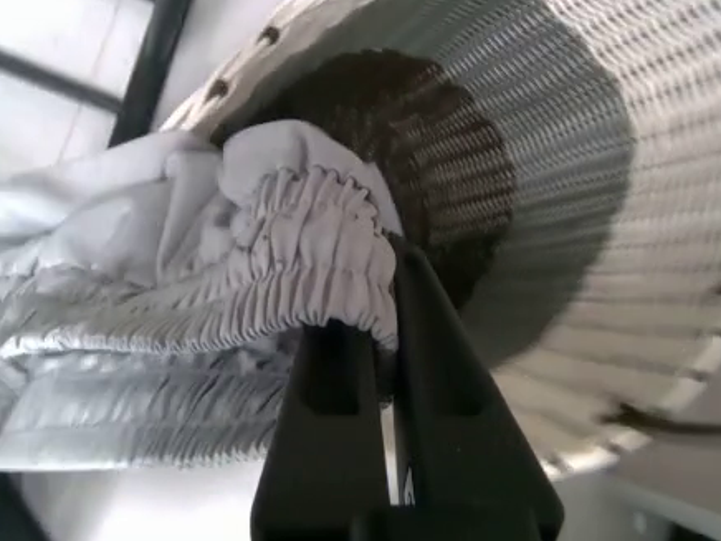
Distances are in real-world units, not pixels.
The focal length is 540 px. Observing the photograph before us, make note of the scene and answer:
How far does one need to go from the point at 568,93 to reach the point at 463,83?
0.113m

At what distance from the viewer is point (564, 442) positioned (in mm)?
313

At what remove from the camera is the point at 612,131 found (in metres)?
0.560

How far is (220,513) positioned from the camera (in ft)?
2.250

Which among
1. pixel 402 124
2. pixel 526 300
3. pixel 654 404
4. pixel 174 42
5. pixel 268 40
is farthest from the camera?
pixel 402 124

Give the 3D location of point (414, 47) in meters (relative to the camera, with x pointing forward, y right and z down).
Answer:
(0.564, 0.056, -0.235)

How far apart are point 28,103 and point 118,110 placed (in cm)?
9.4

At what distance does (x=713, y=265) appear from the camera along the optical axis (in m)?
0.406

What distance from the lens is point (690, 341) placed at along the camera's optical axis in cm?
36.1

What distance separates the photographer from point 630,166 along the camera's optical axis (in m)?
0.543

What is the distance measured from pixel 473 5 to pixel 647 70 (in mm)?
173

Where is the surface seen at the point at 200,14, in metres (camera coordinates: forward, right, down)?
(0.643, -0.197, -0.317)

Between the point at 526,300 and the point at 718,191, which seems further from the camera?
the point at 526,300

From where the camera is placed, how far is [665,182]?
0.505 metres

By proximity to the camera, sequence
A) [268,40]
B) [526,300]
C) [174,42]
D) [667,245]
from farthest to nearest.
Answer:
[174,42]
[526,300]
[667,245]
[268,40]

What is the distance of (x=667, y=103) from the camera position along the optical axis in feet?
1.689

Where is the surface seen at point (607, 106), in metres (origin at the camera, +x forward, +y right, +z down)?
(0.553, 0.249, -0.166)

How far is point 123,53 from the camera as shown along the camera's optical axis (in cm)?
60.7

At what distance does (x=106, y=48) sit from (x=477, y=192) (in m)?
0.484

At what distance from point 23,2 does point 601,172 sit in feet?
2.133

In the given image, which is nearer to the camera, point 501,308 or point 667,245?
point 667,245

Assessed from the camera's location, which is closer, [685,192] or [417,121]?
[685,192]

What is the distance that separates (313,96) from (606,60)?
0.316m
